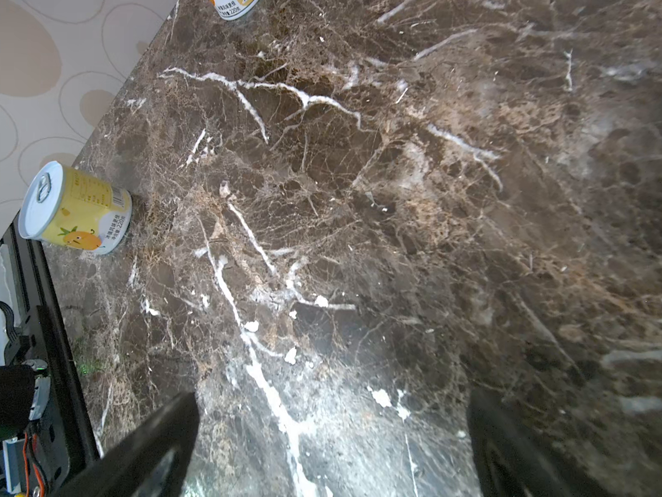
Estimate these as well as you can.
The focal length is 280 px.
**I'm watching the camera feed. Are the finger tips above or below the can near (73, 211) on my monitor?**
Below

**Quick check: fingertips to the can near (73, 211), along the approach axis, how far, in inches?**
About 7.4in

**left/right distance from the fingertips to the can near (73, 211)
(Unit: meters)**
0.240m to the left

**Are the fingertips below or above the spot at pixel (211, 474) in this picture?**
Above

